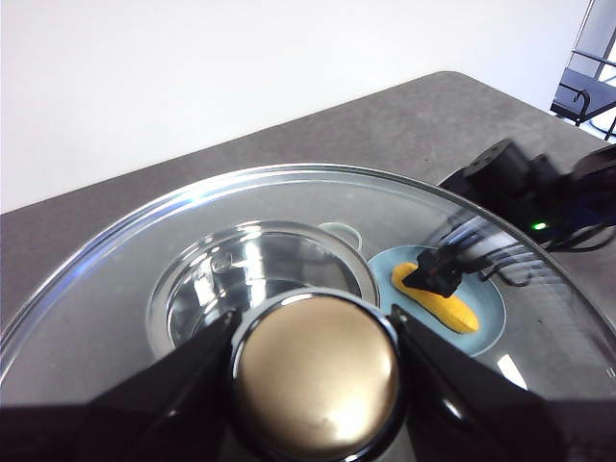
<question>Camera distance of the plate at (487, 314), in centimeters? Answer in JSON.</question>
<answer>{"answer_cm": 59.3}</answer>
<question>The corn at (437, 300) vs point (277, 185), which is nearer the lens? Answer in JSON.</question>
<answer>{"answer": "point (277, 185)"}</answer>
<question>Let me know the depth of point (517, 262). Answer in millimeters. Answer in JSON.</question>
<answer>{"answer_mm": 206}</answer>
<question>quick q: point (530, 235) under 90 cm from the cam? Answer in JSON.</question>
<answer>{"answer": true}</answer>
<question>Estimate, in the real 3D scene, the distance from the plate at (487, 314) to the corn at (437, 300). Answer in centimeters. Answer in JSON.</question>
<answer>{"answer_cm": 7.0}</answer>
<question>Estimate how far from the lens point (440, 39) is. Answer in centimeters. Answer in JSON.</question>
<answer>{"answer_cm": 111.9}</answer>
